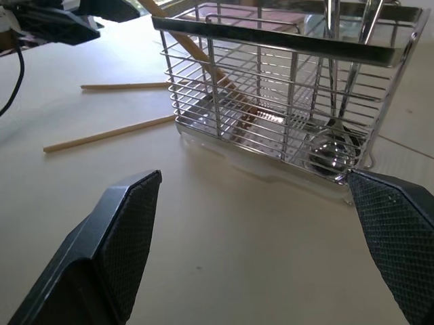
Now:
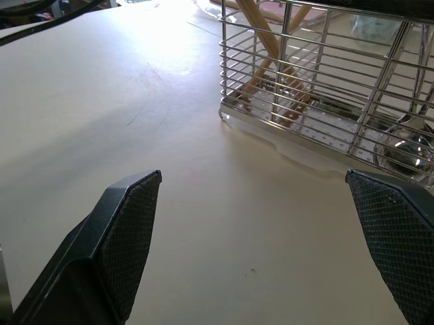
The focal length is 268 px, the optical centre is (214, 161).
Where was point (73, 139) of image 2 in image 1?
[45, 164]
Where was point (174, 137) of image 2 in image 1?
[137, 155]
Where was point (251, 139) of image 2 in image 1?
[205, 152]
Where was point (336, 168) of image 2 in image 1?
[275, 173]
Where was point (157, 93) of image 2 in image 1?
[123, 115]
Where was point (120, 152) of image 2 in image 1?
[87, 173]
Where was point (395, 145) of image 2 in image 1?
[320, 150]
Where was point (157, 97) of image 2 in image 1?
[123, 118]
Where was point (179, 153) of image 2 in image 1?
[140, 170]
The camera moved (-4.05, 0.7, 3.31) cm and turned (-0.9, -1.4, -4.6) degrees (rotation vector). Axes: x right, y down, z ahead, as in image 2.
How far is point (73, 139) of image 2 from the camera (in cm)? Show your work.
In image 1: (45, 164)
Lens distortion: small
Corrected for the turn = (45, 164) rotated by (0.9, 1.4, 4.6) degrees = (54, 147)
Parallax in x = 54 − 73 = -19 px
Pixels from centre = 54 − 214 = -160 px
Depth = (focal length × move right − pixels from centre × move ahead) / parallax = (268 × (-4.05) − (-160) × 3.31) / (-19) = (-1085.4 − (-529.6)) / (-19) = -555.8 / (-19) = 29.3 cm
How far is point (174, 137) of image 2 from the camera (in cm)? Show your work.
In image 1: (137, 155)
Lens distortion: small
Corrected for the turn = (137, 155) rotated by (0.9, 1.4, 4.6) degrees = (145, 145)
Parallax in x = 145 − 174 = -29 px
Pixels from centre = 145 − 214 = -69 px
Depth = (focal length × move right − pixels from centre × move ahead) / parallax = (268 × (-4.05) − (-69) × 3.31) / (-29) = (-1085.4 − (-228.39)) / (-29) = -857.01 / (-29) = 29.6 cm
